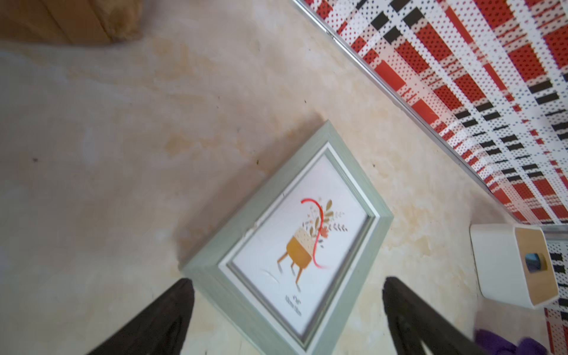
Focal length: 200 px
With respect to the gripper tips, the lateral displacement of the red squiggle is 2 centimetres to the right.
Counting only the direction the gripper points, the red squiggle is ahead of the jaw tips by 12 centimetres.
